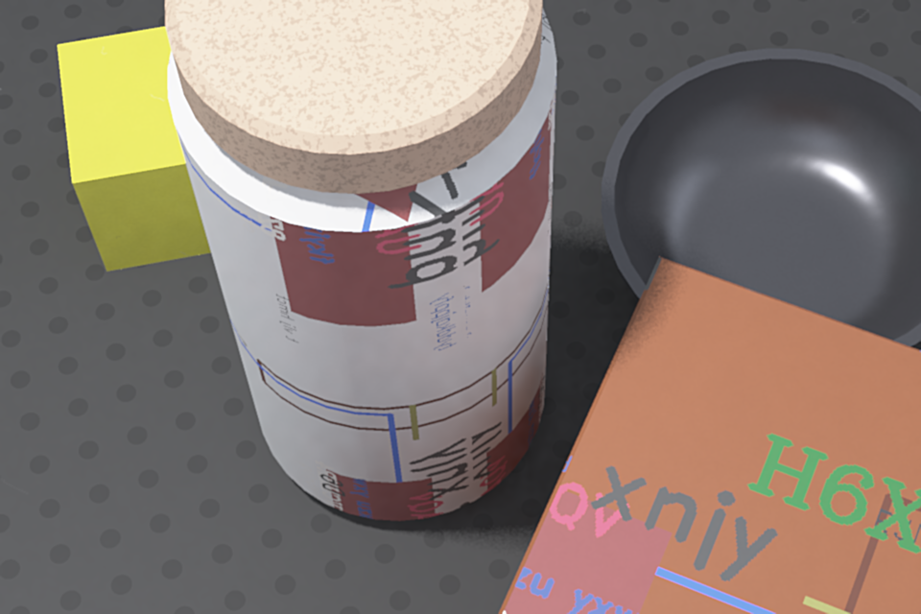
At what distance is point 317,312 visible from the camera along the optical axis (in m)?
0.31

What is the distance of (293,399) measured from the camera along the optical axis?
350 mm

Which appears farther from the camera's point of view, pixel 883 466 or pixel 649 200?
pixel 649 200

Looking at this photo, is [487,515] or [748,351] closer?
[748,351]

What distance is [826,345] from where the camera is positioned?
0.34 m

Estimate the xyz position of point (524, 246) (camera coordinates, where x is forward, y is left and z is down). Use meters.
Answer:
(0.317, -0.011, -0.011)

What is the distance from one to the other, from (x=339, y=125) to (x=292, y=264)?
36 mm

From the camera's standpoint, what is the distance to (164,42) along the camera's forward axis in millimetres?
413

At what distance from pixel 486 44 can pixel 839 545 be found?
113mm

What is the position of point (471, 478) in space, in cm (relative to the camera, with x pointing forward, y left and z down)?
(38.0, -0.2, 3.6)

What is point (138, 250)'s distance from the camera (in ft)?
1.39

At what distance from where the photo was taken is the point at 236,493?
400 mm

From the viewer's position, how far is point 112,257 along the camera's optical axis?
0.42 m

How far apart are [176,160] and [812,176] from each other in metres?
0.15

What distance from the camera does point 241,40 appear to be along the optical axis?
0.913ft

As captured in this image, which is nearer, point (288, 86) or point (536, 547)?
point (288, 86)

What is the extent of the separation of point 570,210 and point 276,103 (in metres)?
0.17
